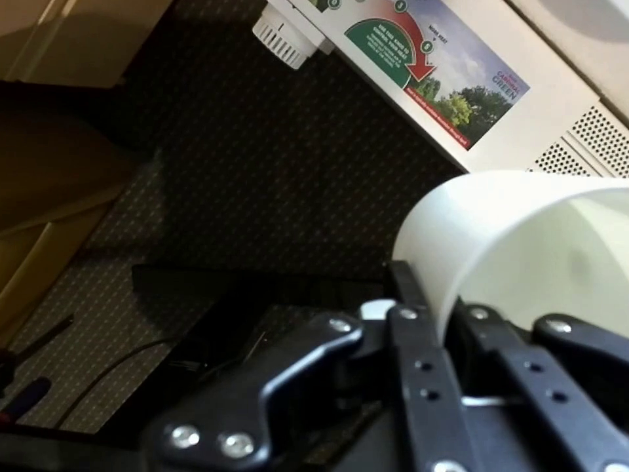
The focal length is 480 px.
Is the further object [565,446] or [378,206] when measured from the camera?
[378,206]

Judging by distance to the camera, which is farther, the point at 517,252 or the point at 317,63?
the point at 317,63

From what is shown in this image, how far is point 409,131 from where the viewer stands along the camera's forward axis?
1.062 metres

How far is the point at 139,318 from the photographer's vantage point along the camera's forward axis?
127.7 cm

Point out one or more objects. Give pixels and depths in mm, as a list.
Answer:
- white metal radiator [544,108]: 428 mm
- smooth white cylindrical cup [593,262]: 182 mm
- colourful printed label [436,68]: 437 mm

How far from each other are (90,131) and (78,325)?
22.08 inches

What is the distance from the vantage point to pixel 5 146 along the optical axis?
775 millimetres

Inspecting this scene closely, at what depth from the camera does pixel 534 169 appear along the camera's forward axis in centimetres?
44.5

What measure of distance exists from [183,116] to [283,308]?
1.689ft

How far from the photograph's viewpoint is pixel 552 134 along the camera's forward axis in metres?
0.433

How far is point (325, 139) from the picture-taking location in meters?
1.091

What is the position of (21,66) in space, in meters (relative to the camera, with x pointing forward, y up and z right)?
(0.786, 0.270, -0.467)

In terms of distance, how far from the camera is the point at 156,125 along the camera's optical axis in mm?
1130

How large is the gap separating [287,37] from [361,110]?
0.619 metres

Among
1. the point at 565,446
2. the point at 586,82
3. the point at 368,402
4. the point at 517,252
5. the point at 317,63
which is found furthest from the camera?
the point at 317,63

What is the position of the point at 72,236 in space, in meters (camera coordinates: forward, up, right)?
(1.130, -0.002, -0.557)

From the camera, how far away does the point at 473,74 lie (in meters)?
0.432

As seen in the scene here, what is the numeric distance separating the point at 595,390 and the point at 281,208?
3.456 ft
